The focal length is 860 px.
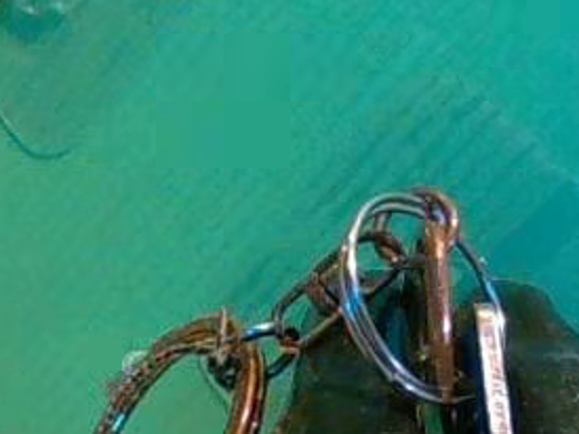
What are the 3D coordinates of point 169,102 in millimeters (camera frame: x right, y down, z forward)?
(-19, -18, 140)

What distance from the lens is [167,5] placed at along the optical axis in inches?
5.57

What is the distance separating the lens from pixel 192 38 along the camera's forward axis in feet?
0.455

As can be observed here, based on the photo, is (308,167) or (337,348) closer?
(337,348)

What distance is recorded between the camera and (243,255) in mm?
132

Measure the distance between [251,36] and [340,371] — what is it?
0.069m

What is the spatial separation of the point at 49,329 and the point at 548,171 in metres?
0.088

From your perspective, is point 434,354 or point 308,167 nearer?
point 434,354

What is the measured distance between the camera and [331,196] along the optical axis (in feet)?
0.410

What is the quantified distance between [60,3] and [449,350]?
0.101 metres

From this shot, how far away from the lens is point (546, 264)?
0.109 meters

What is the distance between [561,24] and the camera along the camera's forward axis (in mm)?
111

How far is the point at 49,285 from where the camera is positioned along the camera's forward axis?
150mm

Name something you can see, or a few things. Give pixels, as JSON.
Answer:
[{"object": "keys", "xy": [426, 317]}]

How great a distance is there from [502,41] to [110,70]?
6.7 centimetres

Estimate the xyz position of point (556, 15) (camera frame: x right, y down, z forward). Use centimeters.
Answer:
(3.5, -2.6, 11.1)

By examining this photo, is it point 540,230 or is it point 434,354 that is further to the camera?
point 540,230

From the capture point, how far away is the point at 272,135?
130mm
